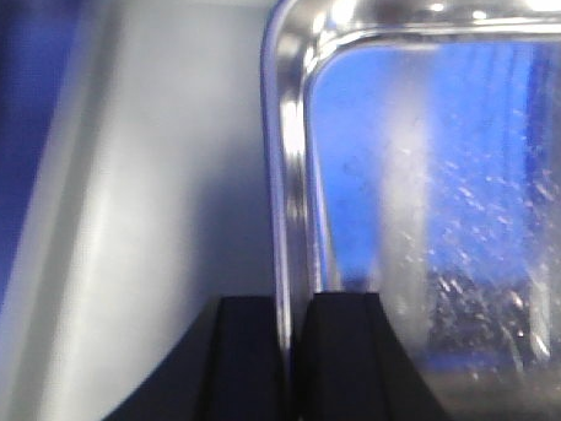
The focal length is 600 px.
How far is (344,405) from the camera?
0.080 m

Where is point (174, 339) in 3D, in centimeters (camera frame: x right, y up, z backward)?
(-3.8, -4.6, -22.2)

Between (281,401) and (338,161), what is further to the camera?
(338,161)

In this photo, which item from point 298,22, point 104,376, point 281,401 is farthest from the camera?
point 104,376

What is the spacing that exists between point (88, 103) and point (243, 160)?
65 mm

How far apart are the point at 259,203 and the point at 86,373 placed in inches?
3.40

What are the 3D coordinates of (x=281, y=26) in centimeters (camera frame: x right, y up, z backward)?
(0.0, 4.6, -14.9)

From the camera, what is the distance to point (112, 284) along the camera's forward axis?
0.226 m

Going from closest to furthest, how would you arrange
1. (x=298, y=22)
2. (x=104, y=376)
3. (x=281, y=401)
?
(x=281, y=401) → (x=298, y=22) → (x=104, y=376)

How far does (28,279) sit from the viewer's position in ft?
0.694

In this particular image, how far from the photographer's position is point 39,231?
21.4 centimetres

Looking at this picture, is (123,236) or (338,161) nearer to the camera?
(338,161)

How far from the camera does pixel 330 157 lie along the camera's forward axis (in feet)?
0.528

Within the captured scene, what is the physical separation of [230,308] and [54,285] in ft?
0.439

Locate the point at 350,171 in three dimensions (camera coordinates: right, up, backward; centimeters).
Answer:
(1.9, 1.0, -16.1)

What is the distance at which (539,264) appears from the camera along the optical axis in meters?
0.160

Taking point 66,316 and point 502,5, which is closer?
point 502,5

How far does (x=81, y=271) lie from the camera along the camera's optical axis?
8.92 inches

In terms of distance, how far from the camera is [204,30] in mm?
260

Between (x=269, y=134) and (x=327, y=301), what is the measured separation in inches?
1.83

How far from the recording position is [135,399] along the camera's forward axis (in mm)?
80

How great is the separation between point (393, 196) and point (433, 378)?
0.046 meters
